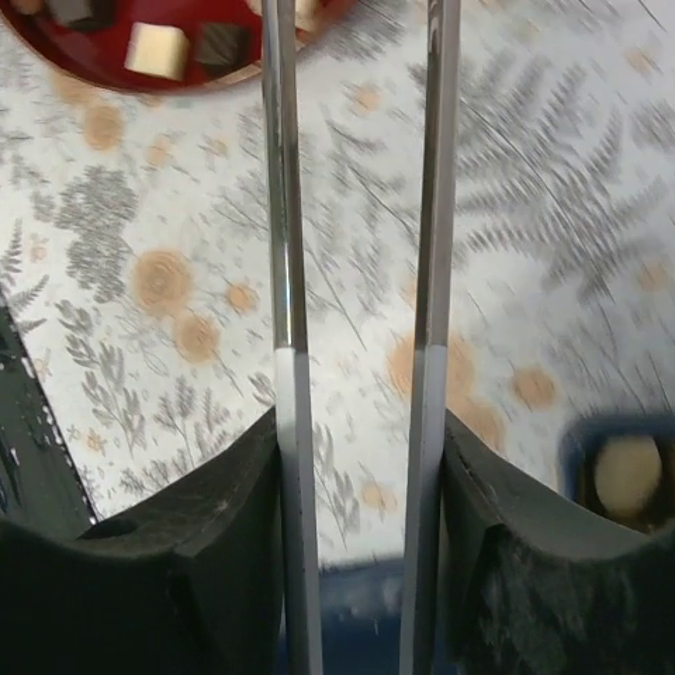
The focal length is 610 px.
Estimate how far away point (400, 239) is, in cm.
33.3
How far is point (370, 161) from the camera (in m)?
0.336
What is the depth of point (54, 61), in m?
0.357
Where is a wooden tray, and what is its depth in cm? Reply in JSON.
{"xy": [87, 55], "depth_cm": 37.0}
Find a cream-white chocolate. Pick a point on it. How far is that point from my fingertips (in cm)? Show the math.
Where the fingertips would meet: pixel (361, 419), depth ≈ 14.9 cm
Cream-white chocolate: pixel (158, 52), depth ≈ 34.4 cm
Ahead = object depth - fingertip depth = 34.4 - 14.9 = 19.5 cm
Right of the fingertips ≈ -11.7 cm
Down from the fingertips ≈ -18.4 cm
Straight-line distance = √(ahead² + right² + down²) = √(19.5² + (-11.7)² + (-18.4)²) = 29.3 cm
